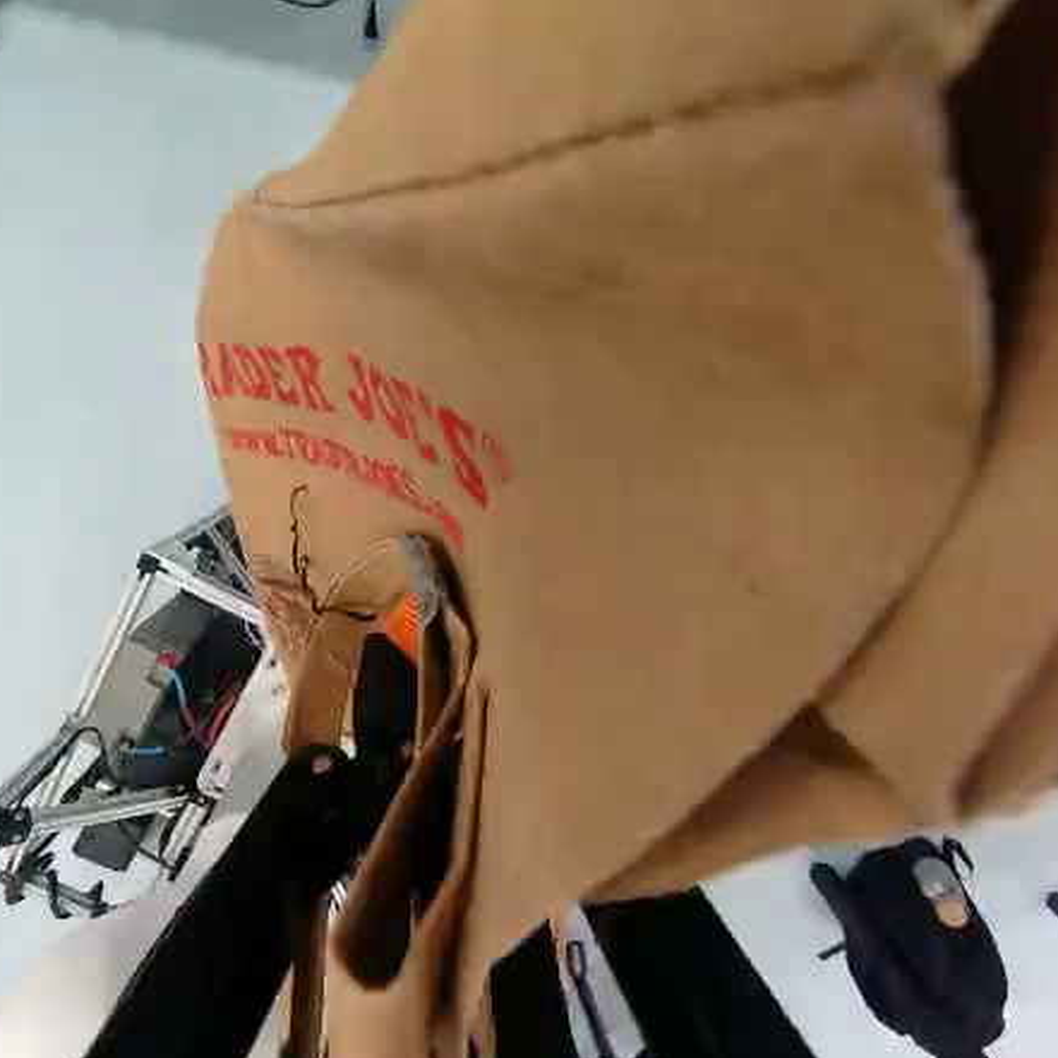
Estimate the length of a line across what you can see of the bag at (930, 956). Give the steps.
True size ≈ 30.4 cm
Endpoints: (854, 982), (991, 937)
Size in pixels = √((991 − 854)² + (982 − 937)²) = 144 px
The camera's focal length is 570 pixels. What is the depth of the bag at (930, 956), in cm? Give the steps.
Depth = focal length × true size ÷ size in pixels = 570 × 30.4 ÷ 144 = 120.3 cm
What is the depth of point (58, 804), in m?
0.710
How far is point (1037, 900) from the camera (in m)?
1.531
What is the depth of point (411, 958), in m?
0.091
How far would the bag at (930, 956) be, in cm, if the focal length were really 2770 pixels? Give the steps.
Depth = focal length × true size ÷ size in pixels = 2770 × 30.4 ÷ 144 = 584.8 cm
